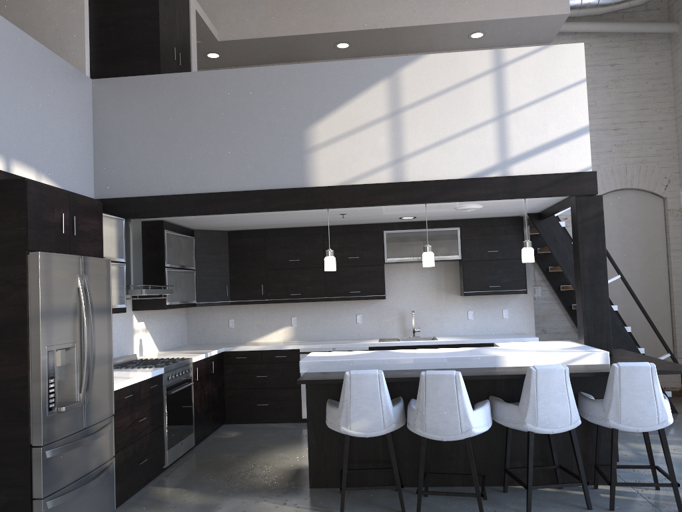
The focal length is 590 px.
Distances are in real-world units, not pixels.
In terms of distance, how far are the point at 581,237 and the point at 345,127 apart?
220 cm

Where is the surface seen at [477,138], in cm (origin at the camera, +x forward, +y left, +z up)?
(504, -116, 108)

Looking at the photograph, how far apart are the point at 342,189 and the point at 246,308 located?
2.97 metres

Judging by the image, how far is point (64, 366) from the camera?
11.9 ft

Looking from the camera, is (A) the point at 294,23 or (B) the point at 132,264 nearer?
(B) the point at 132,264

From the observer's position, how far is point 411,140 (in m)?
5.09

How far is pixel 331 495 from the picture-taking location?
4.30 meters

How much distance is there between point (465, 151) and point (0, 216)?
351 cm

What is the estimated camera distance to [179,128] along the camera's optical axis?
17.3 feet

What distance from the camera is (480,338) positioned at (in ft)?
22.1

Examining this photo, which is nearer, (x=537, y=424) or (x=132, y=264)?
(x=537, y=424)

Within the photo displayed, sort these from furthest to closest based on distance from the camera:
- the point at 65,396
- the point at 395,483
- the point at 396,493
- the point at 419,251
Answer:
the point at 419,251 → the point at 396,493 → the point at 395,483 → the point at 65,396

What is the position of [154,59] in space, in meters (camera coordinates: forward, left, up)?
(5.38, 1.70, 1.88)

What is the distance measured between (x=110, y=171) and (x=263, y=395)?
3.00 meters

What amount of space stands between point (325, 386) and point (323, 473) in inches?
25.8

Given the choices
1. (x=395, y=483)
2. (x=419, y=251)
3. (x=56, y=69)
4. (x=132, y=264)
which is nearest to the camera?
(x=395, y=483)

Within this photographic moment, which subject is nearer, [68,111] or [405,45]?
[68,111]

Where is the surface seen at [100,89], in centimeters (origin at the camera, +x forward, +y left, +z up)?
(537, 218, 159)

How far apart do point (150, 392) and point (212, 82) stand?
8.97ft

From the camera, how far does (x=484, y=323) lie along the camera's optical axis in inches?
285

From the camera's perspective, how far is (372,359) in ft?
14.7

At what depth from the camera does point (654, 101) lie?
7569mm

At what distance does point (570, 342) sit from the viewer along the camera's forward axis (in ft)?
16.8
